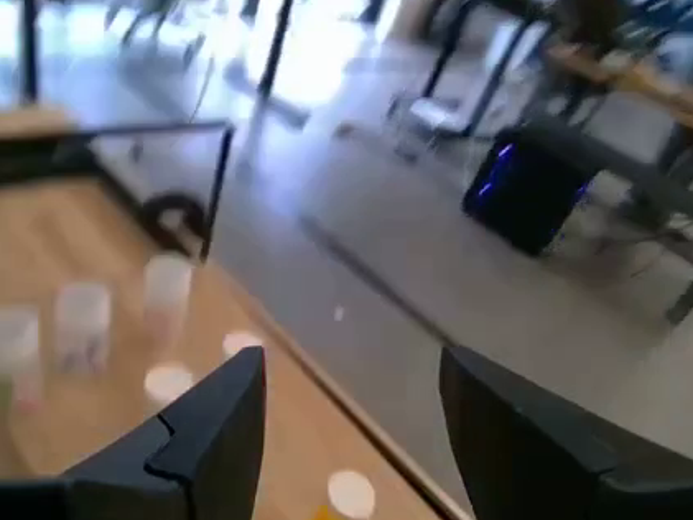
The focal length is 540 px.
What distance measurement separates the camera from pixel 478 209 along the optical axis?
2819 mm

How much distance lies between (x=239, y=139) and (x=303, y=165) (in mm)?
358

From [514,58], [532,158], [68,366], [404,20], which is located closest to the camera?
[68,366]

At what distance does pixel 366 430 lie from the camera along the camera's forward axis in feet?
1.289

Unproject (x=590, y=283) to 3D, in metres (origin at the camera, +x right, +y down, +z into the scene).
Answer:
(1.192, 0.119, 2.702)

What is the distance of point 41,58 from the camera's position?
271.4cm

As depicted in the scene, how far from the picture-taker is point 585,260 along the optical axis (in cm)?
288.1

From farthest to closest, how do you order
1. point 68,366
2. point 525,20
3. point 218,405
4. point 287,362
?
point 525,20 > point 287,362 > point 68,366 > point 218,405

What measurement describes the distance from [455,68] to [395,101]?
0.881m

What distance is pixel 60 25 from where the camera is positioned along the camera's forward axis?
3.099 metres

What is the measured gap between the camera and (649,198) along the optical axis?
2.716 meters

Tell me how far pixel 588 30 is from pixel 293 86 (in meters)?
1.743

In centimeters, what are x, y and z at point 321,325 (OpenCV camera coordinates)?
(-8.8, 22.2, 181.9)

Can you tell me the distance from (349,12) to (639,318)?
345.0 cm

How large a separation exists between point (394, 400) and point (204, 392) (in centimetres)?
163.5

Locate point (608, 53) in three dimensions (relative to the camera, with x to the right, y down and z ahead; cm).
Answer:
(128.1, -101.6, 272.9)

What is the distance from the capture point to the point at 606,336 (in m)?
2.367

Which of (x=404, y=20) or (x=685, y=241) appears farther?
(x=404, y=20)

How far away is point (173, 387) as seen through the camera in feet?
0.954

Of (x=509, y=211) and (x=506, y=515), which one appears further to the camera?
(x=509, y=211)

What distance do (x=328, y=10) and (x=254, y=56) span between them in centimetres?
129.8

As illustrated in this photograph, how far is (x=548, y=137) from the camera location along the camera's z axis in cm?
258.5

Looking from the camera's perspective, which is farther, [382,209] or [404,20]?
[404,20]
